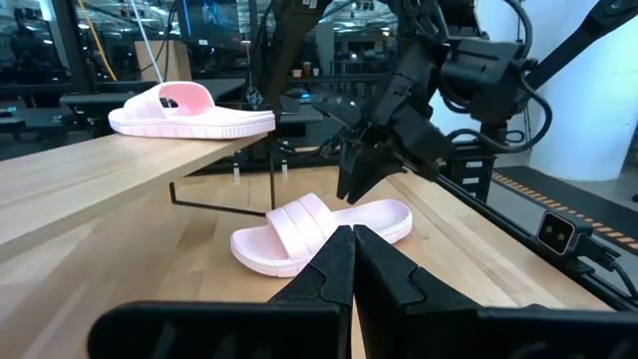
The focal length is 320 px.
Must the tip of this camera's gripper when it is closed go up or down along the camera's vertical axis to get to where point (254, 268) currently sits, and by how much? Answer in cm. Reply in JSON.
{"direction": "down", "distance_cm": 8.3}

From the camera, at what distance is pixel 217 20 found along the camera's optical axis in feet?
3.39

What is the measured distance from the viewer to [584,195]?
3.03 meters

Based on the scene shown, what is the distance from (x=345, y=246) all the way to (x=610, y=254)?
1.359ft

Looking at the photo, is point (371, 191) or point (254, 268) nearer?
point (254, 268)

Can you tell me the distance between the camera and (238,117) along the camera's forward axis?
0.40m

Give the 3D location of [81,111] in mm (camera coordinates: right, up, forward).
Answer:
(-726, 215, 963)

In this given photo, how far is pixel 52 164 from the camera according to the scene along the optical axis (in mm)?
324

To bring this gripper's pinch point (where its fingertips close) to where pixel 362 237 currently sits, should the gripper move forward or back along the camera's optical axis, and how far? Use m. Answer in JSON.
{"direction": "back", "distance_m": 0.019}

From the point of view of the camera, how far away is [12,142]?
180.5cm

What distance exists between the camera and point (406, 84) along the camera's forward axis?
344mm

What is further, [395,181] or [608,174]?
[608,174]

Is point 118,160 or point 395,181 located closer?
point 118,160

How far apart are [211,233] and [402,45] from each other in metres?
0.36

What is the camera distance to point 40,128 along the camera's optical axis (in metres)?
1.59

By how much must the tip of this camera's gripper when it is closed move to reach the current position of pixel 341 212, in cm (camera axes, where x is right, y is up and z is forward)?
(1.7, -2.3, 33.5)

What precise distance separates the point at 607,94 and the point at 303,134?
10.850 ft

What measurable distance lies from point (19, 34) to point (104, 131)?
8.712ft

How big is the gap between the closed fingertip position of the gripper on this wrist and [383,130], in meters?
0.26

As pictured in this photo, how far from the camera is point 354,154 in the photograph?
369mm

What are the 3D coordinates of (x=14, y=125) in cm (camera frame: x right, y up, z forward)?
(-152.2, 28.4, 158.2)

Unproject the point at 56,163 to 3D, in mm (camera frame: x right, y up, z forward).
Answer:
(-270, 20, 324)

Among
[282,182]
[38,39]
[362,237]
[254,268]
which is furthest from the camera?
[38,39]

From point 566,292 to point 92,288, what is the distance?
0.54m

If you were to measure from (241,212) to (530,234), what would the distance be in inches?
17.51

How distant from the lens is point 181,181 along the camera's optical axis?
69.0cm

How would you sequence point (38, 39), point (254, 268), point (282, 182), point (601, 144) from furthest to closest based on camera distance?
point (601, 144) → point (38, 39) → point (282, 182) → point (254, 268)
